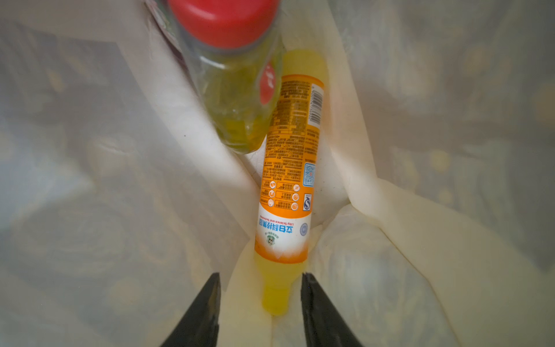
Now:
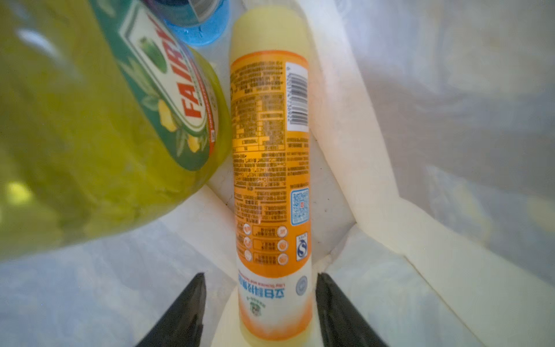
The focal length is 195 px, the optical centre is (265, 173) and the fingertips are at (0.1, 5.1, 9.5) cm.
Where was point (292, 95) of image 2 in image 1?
[313, 104]
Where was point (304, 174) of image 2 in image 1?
[314, 155]
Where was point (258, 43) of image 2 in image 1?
[296, 69]
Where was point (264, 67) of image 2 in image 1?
[298, 84]
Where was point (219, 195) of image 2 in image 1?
[248, 169]
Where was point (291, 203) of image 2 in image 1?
[304, 171]
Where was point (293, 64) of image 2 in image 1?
[316, 85]
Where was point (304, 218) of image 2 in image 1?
[311, 184]
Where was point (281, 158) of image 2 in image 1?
[301, 140]
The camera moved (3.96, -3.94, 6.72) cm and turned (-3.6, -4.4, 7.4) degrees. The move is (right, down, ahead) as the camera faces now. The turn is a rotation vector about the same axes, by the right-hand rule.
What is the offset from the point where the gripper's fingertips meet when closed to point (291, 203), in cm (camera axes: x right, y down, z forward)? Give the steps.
Match in image 1: (304, 171)
Lens distortion: small
Corrected for the turn = (304, 171) rotated by (3.6, 4.4, -7.4) degrees = (319, 152)
Disparity in y = 152 - 203 = -51 px
Pixels from centre = 152 - 173 = -21 px
Depth = (focal length · move down - pixels from centre · move ahead) / disparity = (195 · (-3.94) - (-21) · 6.72) / (-51) = (-768.3 - (-141.12)) / (-51) = -627.18 / (-51) = 12.3 cm
Right of the camera = (x - centre x) · depth / focal length = (291 - 265) · 12.3 / 195 = 1.6 cm
Down from the camera = (y - centre y) · depth / focal length = (203 - 173) · 12.3 / 195 = 1.9 cm
Offset = (right, down, depth) - fingertips = (1.6, 1.9, 12.3) - (0.1, 5.1, 9.5) = (1.5, -3.2, 2.8) cm
Would the fingertips close on that exact spot? no
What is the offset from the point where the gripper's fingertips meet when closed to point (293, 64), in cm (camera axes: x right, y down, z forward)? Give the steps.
Match in image 1: (316, 85)
Lens distortion: small, but non-square pixels can throw off triangulation
Depth ≈ 10.6 cm
Right of the camera ≈ 1.5 cm
Down from the camera ≈ -5.6 cm
Offset = (right, down, depth) - fingertips = (1.5, -5.6, 10.6) - (0.1, 5.1, 9.5) = (1.4, -10.7, 1.1) cm
Would the fingertips close on that exact spot? no
